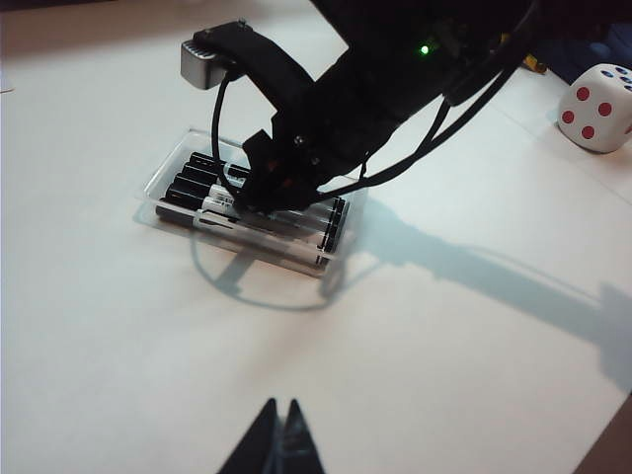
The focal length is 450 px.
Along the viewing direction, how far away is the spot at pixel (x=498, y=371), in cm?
33.9 centimeters
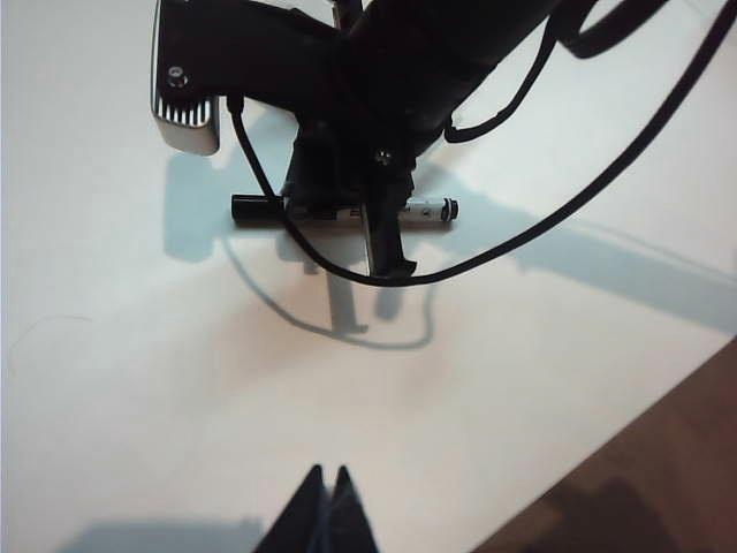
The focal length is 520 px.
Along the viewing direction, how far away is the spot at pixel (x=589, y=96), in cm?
43.6 centimeters
